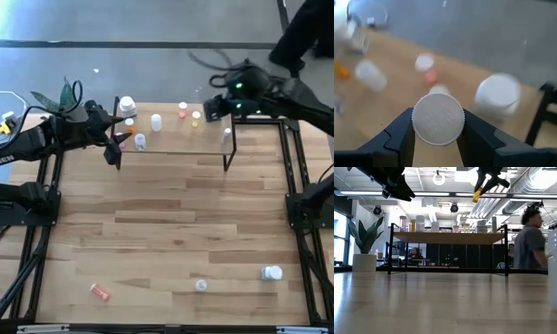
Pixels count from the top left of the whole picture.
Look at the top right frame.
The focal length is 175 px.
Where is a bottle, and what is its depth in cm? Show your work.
Position in the image: (437, 119)
Edge pixels: (419, 99), (457, 137)
Span in pixels = √((457 - 419)² + (137 - 99)²) = 54 px
Physical span ≈ 2.6 cm
Distance from the camera = focal length · physical span / span in pixels = 175 · 2.6 / 54 = 8.4 cm
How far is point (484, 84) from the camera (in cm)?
20.7
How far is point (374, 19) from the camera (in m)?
1.859
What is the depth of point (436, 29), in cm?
160.1
